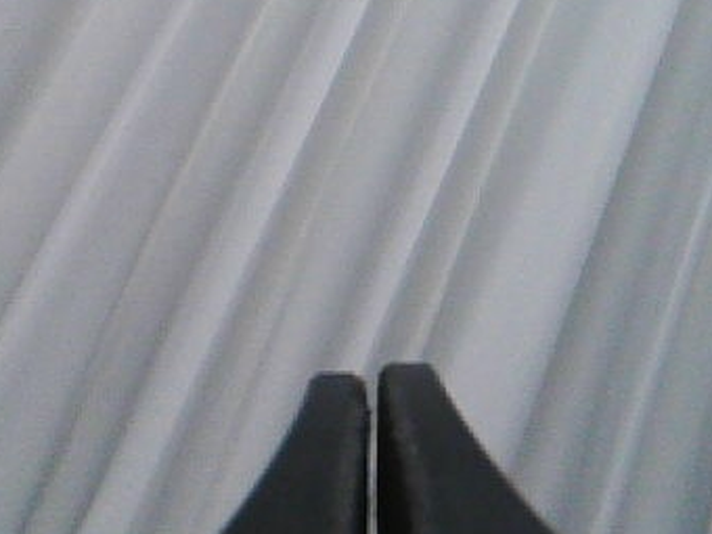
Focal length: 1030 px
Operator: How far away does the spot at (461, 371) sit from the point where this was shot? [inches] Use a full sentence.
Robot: The camera is separated from the spot at (461, 371) by 36.2 inches.
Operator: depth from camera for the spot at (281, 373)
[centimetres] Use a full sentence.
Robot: The spot at (281, 373) is at a depth of 88.1 centimetres.
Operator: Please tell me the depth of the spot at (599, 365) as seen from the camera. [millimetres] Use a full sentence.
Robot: The distance between the lens and the spot at (599, 365) is 983 millimetres.
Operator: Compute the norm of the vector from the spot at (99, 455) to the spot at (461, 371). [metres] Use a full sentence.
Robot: The spot at (461, 371) lies at a distance from the spot at (99, 455) of about 0.311 metres.
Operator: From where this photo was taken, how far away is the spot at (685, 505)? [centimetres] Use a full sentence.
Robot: Relative to the camera, the spot at (685, 505) sits at a depth of 100.7 centimetres.
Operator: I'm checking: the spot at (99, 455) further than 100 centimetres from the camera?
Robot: No.
